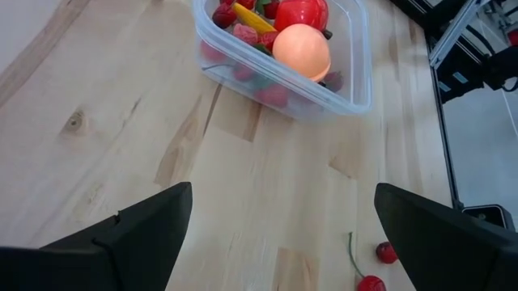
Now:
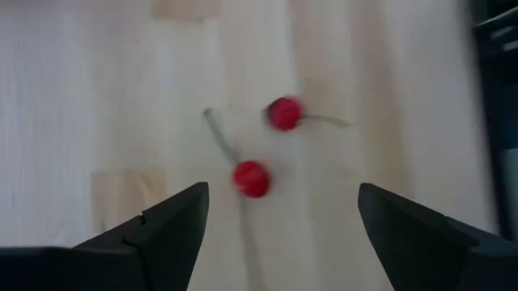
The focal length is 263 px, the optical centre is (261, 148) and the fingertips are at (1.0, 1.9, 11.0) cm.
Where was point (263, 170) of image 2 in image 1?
[384, 288]
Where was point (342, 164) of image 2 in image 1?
out of view
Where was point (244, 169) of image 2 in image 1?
[372, 282]
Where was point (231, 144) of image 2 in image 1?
[354, 259]
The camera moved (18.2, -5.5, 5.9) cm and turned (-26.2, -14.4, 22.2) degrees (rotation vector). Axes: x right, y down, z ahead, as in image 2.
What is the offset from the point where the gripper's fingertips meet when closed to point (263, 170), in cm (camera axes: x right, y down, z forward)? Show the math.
In image 1: (384, 288)
Lens distortion: small
Without the rotation = (384, 288) rotated by (26.2, 14.4, -22.2) degrees = (487, 98)
Parallax in x = 487 − 263 = 224 px
Pixels from centre = 487 − 261 = 226 px
Depth = (focal length × move right − pixels from centre × move ahead) / parallax = (263 × 18.2 − 226 × 5.9) / 224 = (4786.6 − 1333.4) / 224 = 3453.2 / 224 = 15.4 cm
Right of the camera = (x − centre x) × depth / focal length = (263 − 261) × 15.4 / 263 = 0.1 cm
Down from the camera = (y − centre y) × depth / focal length = (170 − 148) × 15.4 / 263 = 1.3 cm
Offset = (right, down, depth) − fingertips = (0.1, 1.3, 15.4) − (1.0, 1.9, 11.0) = (-0.9, -0.6, 4.4) cm
Is that point where the fingertips would close? no
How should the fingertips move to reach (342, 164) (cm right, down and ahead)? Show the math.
In image 1: out of view, so can't triangulate
Depth ≈ 18.0 cm
Right of the camera = (x − centre x) × depth / focal length = (342 − 261) × 18.0 / 263 = 5.5 cm
Down from the camera = (y − centre y) × depth / focal length = (164 − 148) × 18.0 / 263 = 1.1 cm
Offset = (right, down, depth) − fingertips = (5.5, 1.1, 18.0) − (1.0, 1.9, 11.0) = (4.5, -0.8, 7.0) cm
Is that point where the fingertips would close? no
